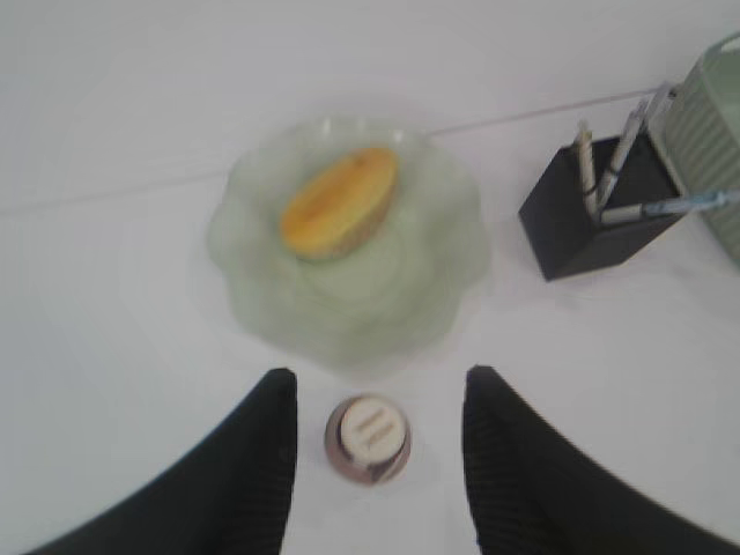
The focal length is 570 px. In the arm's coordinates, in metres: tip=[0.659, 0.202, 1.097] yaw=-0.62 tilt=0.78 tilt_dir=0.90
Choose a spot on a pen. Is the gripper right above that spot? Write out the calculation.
Pen: pixel (607, 184)
Spot straight below the gripper: (349, 480)
Error right in the picture ≈ 0.172 m
Error up in the picture ≈ 0.191 m
Picture right, in the arm's axes = (cos(yaw), sin(yaw)) = (cos(-0.62), sin(-0.62)) = (0.814, -0.581)
Picture up, in the arm's axes = (-sin(yaw), cos(yaw)) = (0.581, 0.814)
Move = error right × picture right + error up × picture up = 0.172 × (0.814, -0.581) + 0.191 × (0.581, 0.814) = (0.251, 0.056) m
New position = tip + move = (0.659, 0.202) + (0.251, 0.056) = (0.910, 0.258) m
Distance to move = √(0.251² + 0.056²) = 0.257 m
Lined up (within 0.02 m)? 0.257 ≥ 0.02, so no
